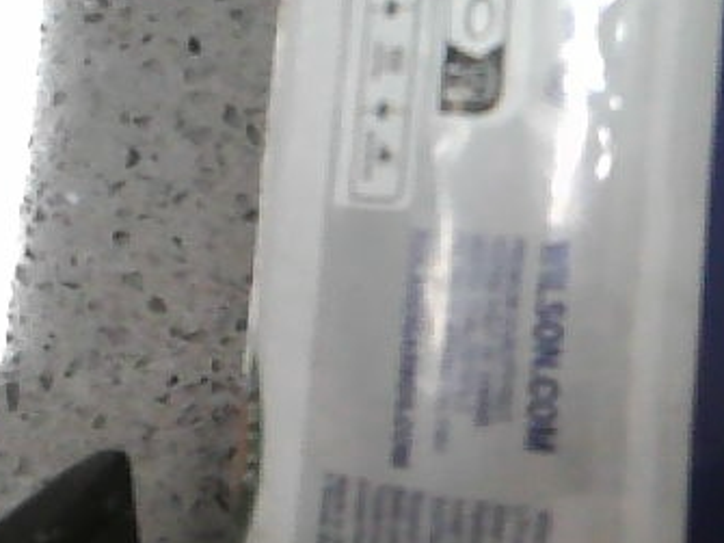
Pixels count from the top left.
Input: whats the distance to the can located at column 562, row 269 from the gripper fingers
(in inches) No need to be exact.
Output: 2 inches
